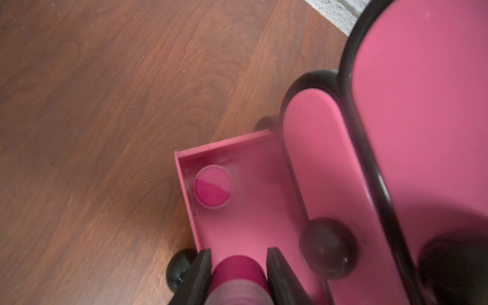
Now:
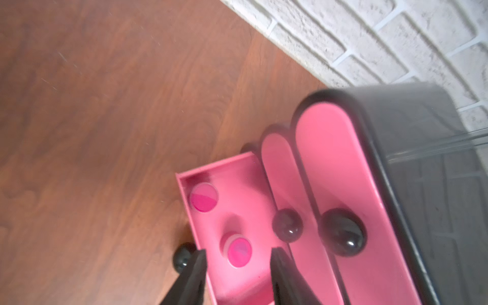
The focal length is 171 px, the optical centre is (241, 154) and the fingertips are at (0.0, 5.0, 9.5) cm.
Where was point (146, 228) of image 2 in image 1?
[120, 216]
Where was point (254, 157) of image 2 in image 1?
[274, 137]
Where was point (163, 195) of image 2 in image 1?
[148, 174]
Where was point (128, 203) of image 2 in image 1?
[100, 180]
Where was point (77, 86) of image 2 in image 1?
[52, 28]
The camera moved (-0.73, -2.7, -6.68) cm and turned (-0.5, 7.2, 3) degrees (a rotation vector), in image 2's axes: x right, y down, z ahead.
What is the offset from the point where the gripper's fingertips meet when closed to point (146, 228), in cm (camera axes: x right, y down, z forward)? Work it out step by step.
Match in image 1: (120, 216)
Lens distortion: small
Corrected for the turn = (120, 216) rotated by (0.5, -7.2, -3) degrees = (89, 228)
Disparity in x = 89 − 146 = -57 px
Pixels from centre = 89 − 241 = -152 px
Depth = (focal length × move right − pixels from centre × move ahead) / disparity = (171 × (-0.73) − (-152) × (-6.68)) / (-57) = (-124.83 − 1015.36) / (-57) = -1140.19 / (-57) = 20.0 cm
Right of the camera ≈ -11.0 cm
Down from the camera ≈ 8.1 cm
From the fingertips = (right, down, depth) − fingertips = (-11.0, 8.1, 20.0) − (0.0, 5.0, 9.5) = (-11.0, 3.1, 10.5) cm
Is that point where the fingertips would close? no
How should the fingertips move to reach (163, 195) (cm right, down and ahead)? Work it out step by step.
Match in image 1: (148, 174)
Lens distortion: small
Corrected for the turn = (148, 174) rotated by (0.5, -7.2, -3) degrees = (119, 180)
Disparity in x = 119 − 163 = -44 px
Pixels from centre = 119 − 241 = -122 px
Depth = (focal length × move right − pixels from centre × move ahead) / disparity = (171 × (-0.73) − (-122) × (-6.68)) / (-44) = (-124.83 − 814.96) / (-44) = -939.79 / (-44) = 21.4 cm
Right of the camera ≈ -9.7 cm
Down from the camera ≈ 4.8 cm
From the fingertips = (right, down, depth) − fingertips = (-9.7, 4.8, 21.4) − (0.0, 5.0, 9.5) = (-9.7, -0.2, 11.9) cm
Is that point where the fingertips would close? no
